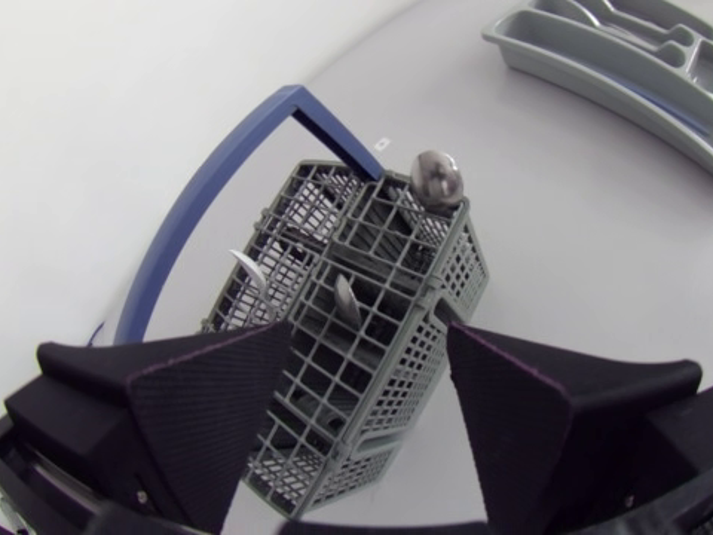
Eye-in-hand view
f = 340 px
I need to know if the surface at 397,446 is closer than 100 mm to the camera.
No

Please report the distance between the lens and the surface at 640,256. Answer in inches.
8.3 in

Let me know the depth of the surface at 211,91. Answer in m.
0.477 m

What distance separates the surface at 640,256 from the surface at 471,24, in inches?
17.4 in

